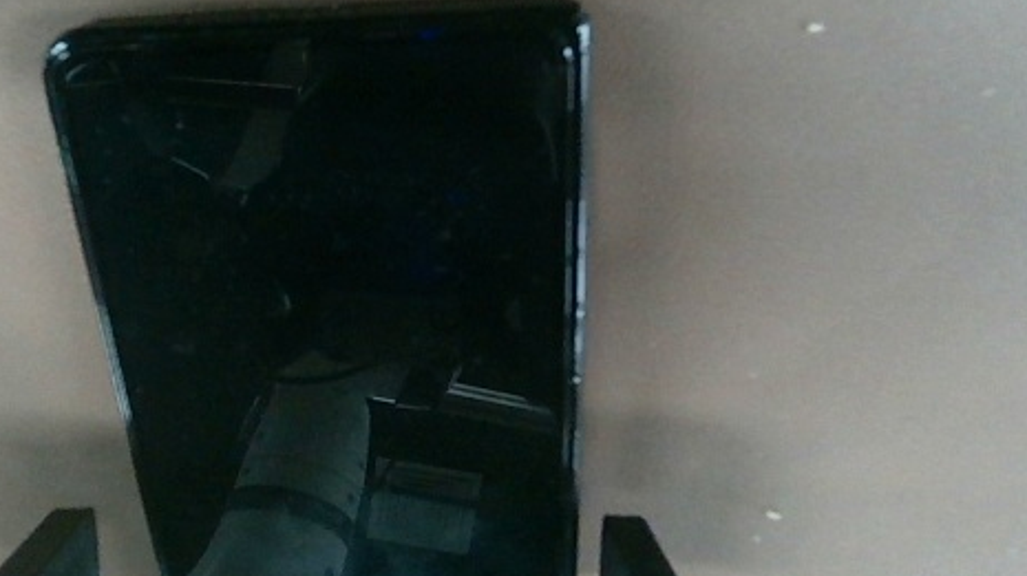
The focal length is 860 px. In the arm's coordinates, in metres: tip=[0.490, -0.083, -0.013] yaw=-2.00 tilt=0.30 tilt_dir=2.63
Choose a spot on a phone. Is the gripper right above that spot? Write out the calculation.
Phone: at (327, 197)
Spot straight below the gripper: (357, 534)
Gap right in the picture ≈ 0.000 m
Gap up in the picture ≈ 0.077 m
Picture right, in the arm's axes = (cos(yaw), sin(yaw)) = (cos(-2.00), sin(-2.00)) = (-0.416, -0.909)
Picture up, in the arm's axes = (-sin(yaw), cos(yaw)) = (0.909, -0.416)
Move = gap right * picture right + gap up * picture up = 0.000 * (-0.416, -0.909) + 0.077 * (0.909, -0.416) = (0.070, -0.032) m
Target = tip + move = (0.490, -0.083) + (0.070, -0.032) = (0.560, -0.115) m
Distance to move = sqrt(0.070^2 + (-0.032)^2) = 0.077 m
Lined up (within 0.02 m)? 0.077 >= 0.02, so no
